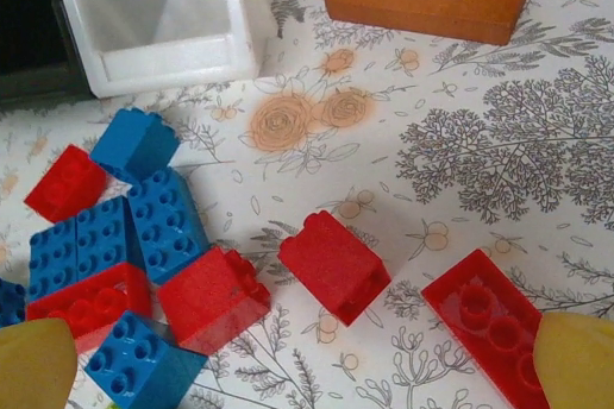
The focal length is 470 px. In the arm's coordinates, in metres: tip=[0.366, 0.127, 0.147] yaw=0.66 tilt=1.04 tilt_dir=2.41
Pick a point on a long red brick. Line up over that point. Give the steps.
Long red brick: at (493, 334)
Where the gripper would land: (397, 402)
Error right in the picture ≈ 0.042 m
Error up in the picture ≈ 0.020 m
Picture right, in the arm's axes = (cos(yaw), sin(yaw)) = (cos(0.66), sin(0.66)) = (0.790, 0.613)
Picture up, in the arm's axes = (-sin(yaw), cos(yaw)) = (-0.613, 0.790)
Move = error right × picture right + error up × picture up = 0.042 × (0.790, 0.613) + 0.020 × (-0.613, 0.790) = (0.021, 0.042) m
Goal = tip + move = (0.366, 0.127) + (0.021, 0.042) = (0.387, 0.169) m
Length of the move = √(0.021² + 0.042²) = 0.047 m
Already lined up (within 0.02 m)? 0.047 ≥ 0.02, so no
